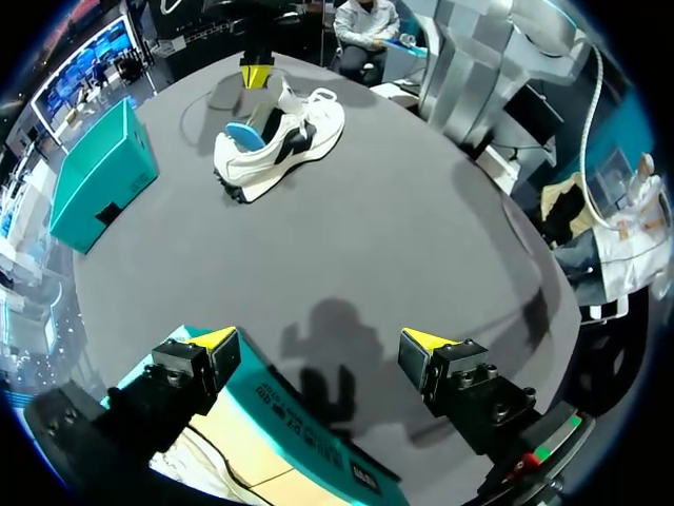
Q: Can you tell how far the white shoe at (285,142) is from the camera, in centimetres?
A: 31.3 centimetres.
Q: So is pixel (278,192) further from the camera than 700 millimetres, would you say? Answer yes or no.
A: No.
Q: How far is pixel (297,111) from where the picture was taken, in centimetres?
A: 30.1 centimetres.
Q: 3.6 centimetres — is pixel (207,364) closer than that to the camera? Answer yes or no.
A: No.
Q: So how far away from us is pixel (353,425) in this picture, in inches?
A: 9.6 inches.
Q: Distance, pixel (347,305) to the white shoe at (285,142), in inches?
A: 10.3 inches.
